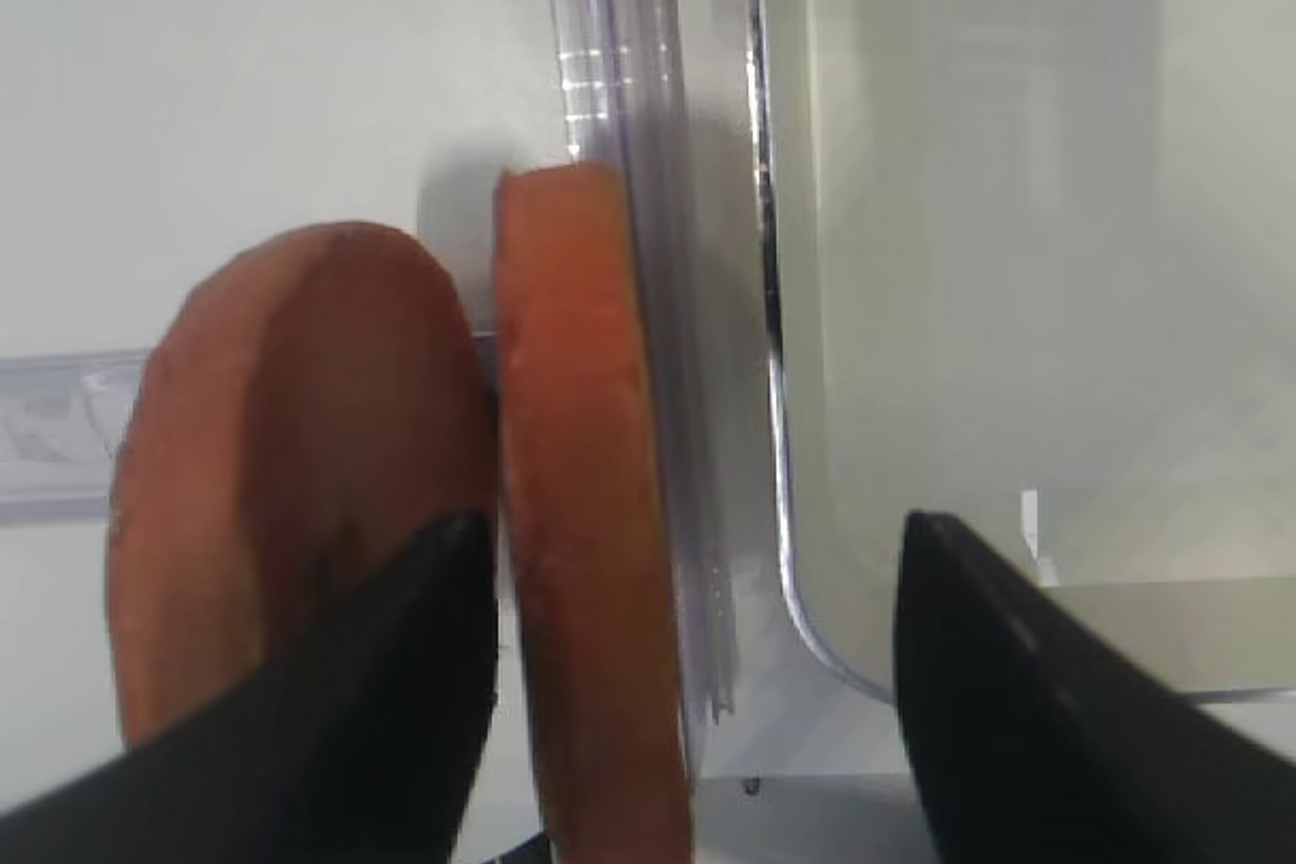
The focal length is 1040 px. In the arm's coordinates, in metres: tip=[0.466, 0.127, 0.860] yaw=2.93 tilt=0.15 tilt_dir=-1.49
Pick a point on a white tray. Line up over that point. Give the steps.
White tray: pixel (1061, 82)
Where the gripper would land: (695, 553)
Offset right in the image ≈ 0.061 m
Offset up in the image ≈ 0.052 m
Image right, in the arm's axes = (cos(yaw), sin(yaw)) = (cos(2.93), sin(2.93)) = (-0.978, 0.210)
Image up, in the arm's axes = (-sin(yaw), cos(yaw)) = (-0.210, -0.978)
Move = offset right × image right + offset up × image up = 0.061 × (-0.978, 0.210) + 0.052 × (-0.210, -0.978) = (-0.071, -0.038) m
Target = tip + move = (0.466, 0.127) + (-0.071, -0.038) = (0.395, 0.089) m
Distance to move = √((-0.071)² + (-0.038)²) = 0.081 m
Already lined up (within 0.02 m)? 0.081 ≥ 0.02, so no
